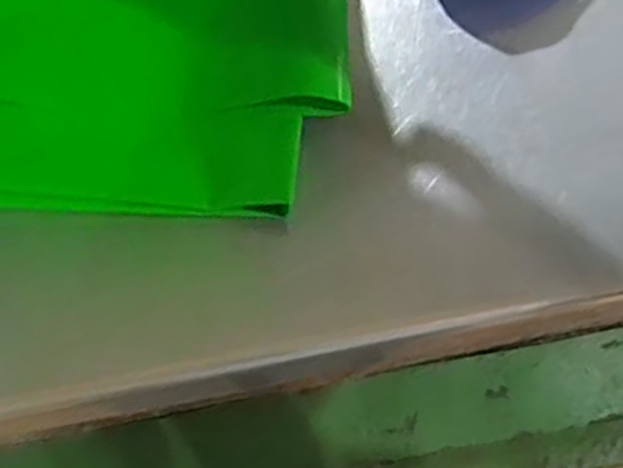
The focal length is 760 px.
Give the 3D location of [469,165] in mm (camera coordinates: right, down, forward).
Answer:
(67, -30, 343)

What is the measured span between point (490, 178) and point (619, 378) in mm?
1102

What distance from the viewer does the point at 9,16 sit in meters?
0.358

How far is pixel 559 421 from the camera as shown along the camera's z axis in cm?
130.1

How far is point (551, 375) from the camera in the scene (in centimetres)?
129.6

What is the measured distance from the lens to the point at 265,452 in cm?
122.6

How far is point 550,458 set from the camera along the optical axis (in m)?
1.420

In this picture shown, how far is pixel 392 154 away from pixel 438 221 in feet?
0.121

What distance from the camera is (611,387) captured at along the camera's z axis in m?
1.327

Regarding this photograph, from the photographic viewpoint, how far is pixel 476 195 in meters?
0.339

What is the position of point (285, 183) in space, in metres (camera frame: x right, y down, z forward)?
(-0.012, -0.021, 0.316)

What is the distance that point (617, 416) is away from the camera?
1.367m

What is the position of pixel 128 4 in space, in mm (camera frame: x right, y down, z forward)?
(-89, -111, 357)

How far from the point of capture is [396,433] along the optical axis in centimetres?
126.7
